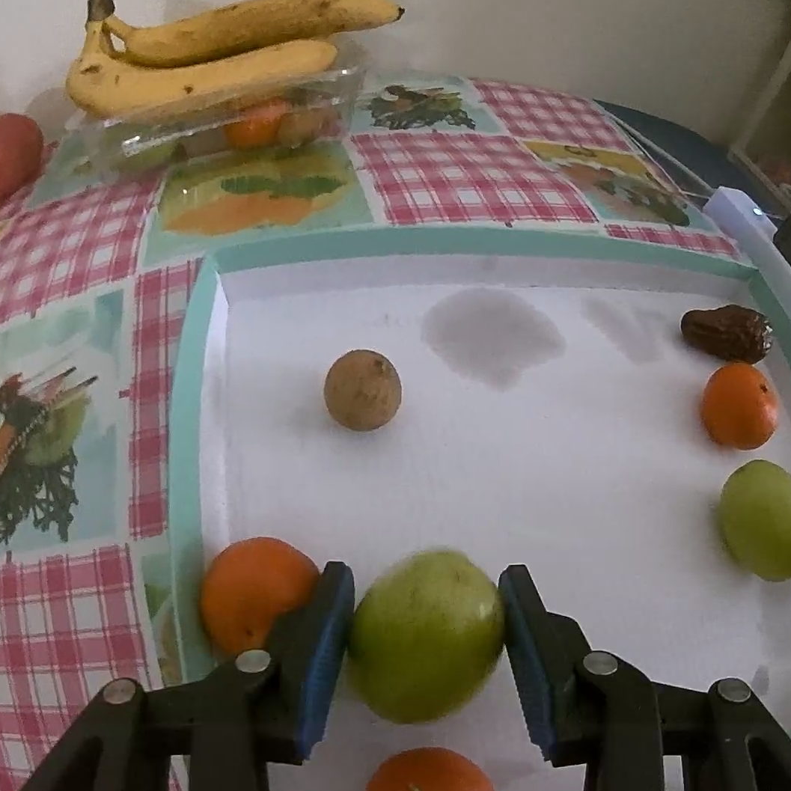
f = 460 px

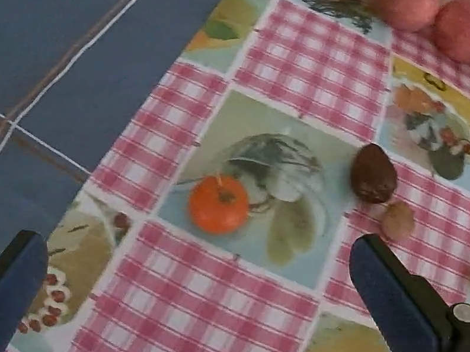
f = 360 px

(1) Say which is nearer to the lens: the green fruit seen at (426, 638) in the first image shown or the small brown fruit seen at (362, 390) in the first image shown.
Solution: The green fruit is closer.
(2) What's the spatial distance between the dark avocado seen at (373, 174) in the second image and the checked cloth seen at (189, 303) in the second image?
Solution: Approximately 14.3 centimeters.
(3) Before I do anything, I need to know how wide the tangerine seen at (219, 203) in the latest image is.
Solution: It's about 3.7 centimeters across.
